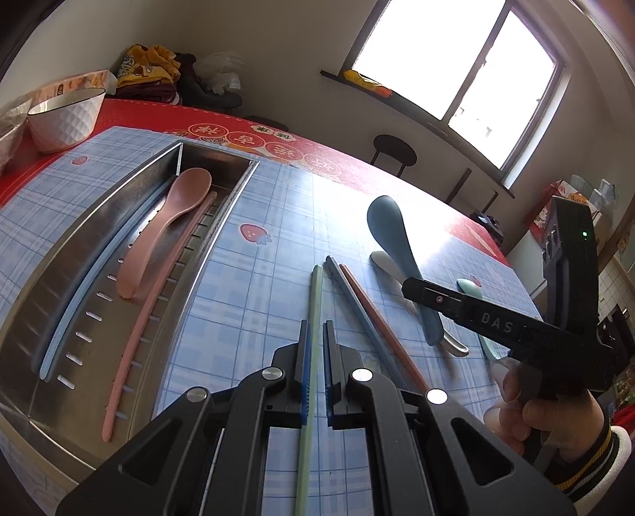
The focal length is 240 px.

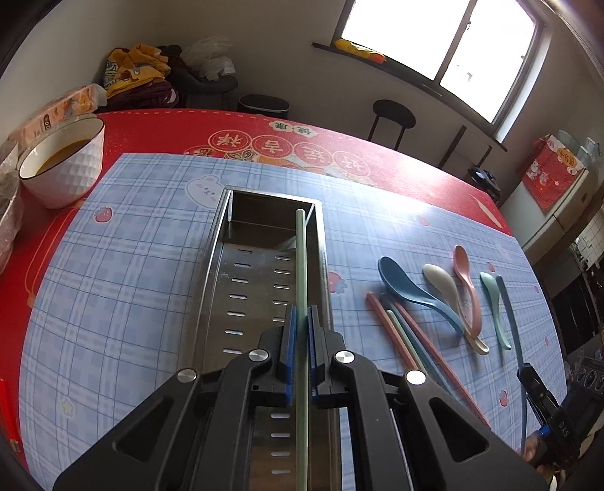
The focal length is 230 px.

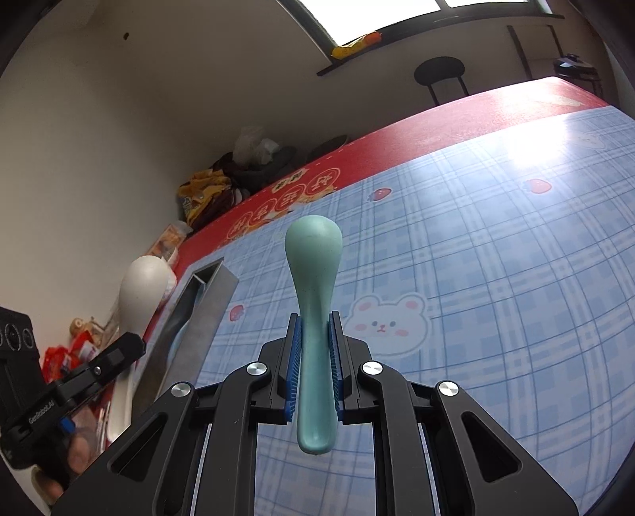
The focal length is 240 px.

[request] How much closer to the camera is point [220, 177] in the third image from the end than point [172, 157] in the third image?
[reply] 78.1 centimeters.
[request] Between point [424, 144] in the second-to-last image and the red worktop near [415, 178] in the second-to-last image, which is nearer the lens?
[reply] The red worktop near [415, 178] in the second-to-last image.
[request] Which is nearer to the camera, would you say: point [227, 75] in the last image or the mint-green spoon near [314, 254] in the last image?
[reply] The mint-green spoon near [314, 254] in the last image.
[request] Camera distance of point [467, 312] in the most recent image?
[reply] Around 12.7 centimeters.
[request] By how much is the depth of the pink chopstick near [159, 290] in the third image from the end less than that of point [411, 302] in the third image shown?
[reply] 2.8 centimeters.
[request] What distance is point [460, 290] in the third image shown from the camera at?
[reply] Around 14.0 centimeters.
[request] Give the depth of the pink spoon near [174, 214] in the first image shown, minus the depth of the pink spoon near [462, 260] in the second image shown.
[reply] -12.1 centimeters.
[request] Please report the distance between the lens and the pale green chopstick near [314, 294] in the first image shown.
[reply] Around 18.5 centimeters.
